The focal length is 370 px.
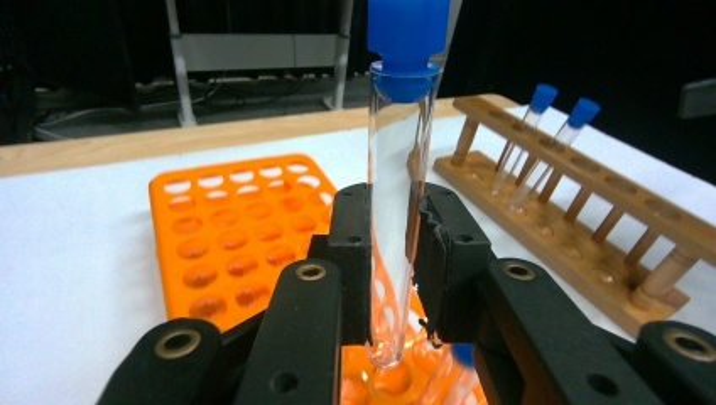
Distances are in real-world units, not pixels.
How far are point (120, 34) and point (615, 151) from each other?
1.55m

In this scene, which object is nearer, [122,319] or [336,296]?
[336,296]

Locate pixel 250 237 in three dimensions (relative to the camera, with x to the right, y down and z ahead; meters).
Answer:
(-0.066, 0.021, 0.226)

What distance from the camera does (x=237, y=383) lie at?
0.203ft

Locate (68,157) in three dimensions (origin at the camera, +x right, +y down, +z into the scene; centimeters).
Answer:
(-29.9, -4.7, 37.5)

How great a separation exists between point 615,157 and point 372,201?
22.17 inches

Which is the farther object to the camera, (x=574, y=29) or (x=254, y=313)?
(x=574, y=29)

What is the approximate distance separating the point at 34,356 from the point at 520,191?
1.234ft

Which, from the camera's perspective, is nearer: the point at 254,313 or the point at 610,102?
the point at 254,313

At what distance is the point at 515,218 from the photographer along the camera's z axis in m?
0.34

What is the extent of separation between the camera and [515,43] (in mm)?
1328

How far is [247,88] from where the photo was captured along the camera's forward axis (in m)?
2.10

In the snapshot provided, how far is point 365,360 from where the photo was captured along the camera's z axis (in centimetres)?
17.2

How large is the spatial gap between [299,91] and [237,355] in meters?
2.23

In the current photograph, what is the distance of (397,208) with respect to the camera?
7.9 centimetres

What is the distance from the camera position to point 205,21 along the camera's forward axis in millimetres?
1756

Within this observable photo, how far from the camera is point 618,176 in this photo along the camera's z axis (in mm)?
279

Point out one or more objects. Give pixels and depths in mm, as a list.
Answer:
- tube (397, 210): 79 mm
